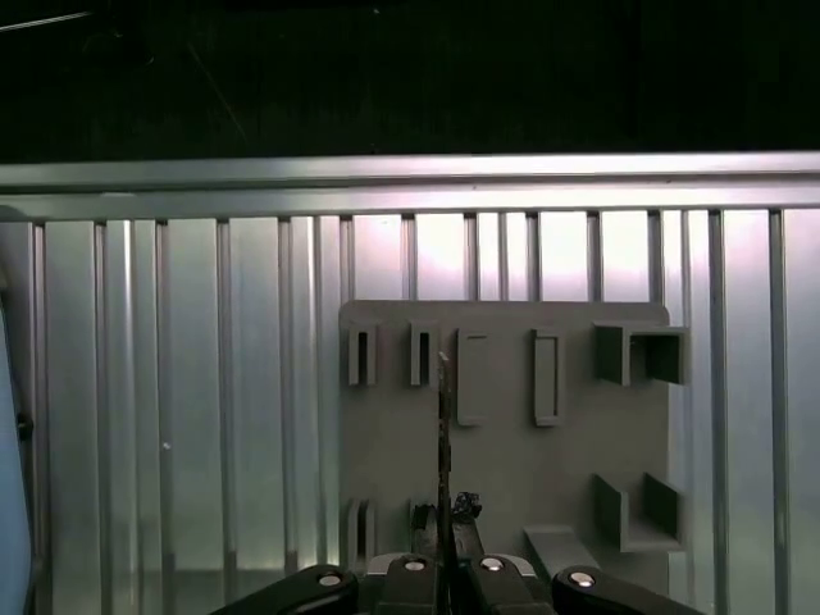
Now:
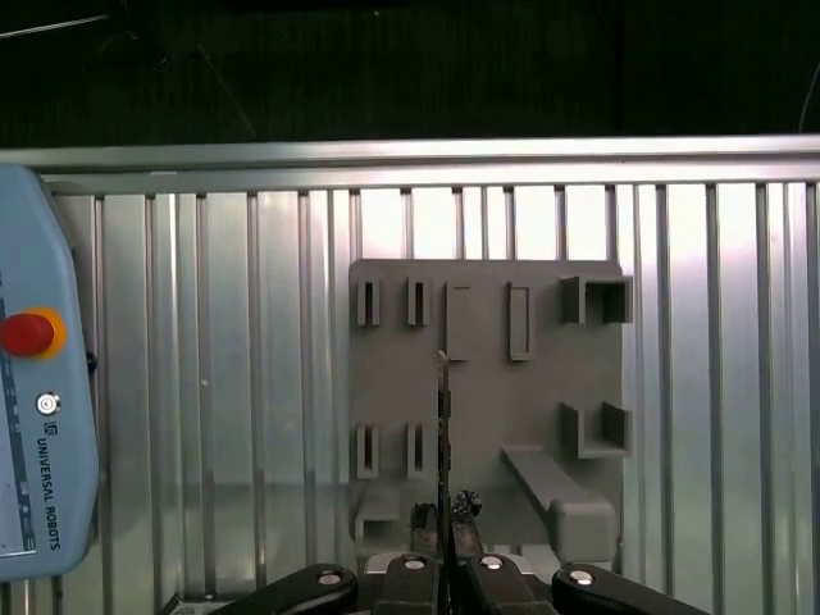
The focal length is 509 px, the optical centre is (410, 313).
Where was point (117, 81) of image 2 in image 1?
[101, 82]
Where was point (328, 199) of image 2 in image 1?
[314, 226]
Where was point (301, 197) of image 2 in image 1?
[282, 225]
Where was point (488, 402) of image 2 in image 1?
[507, 475]
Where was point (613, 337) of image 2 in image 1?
[658, 397]
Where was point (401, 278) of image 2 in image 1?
[402, 325]
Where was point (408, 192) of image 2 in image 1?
[410, 219]
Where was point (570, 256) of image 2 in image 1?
[606, 298]
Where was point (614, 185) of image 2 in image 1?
[659, 210]
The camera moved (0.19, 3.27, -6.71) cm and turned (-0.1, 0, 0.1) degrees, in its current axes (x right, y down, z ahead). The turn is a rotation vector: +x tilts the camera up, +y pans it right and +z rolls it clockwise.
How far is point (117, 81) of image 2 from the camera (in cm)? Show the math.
In image 1: (101, 82)
Lens distortion: small
With the camera's turn undone = (101, 82) rotated by (0.1, 0, -0.1) degrees = (100, 81)
Disparity in x = 100 - 117 = -17 px
Pixels from centre = 100 - 410 = -310 px
Depth = (focal length * move right - pixels from centre * move ahead) / disparity = (509 * 0.19 - (-310) * (-6.71)) / (-17) = (96.71 - 2080.1) / (-17) = -1983.39 / (-17) = 116.7 cm
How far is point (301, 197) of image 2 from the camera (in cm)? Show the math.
In image 1: (282, 225)
Lens distortion: small
With the camera's turn undone = (282, 225) rotated by (0.1, 0, -0.1) degrees = (282, 224)
Disparity in y = 224 - 197 = 27 px
Pixels from centre = 224 - 313 = -89 px
Depth = (focal length * move down - pixels from centre * move ahead) / disparity = (509 * 3.27 - (-89) * (-6.71)) / 27 = (1664.43 - 597.19) / 27 = 1067.24 / 27 = 39.5 cm
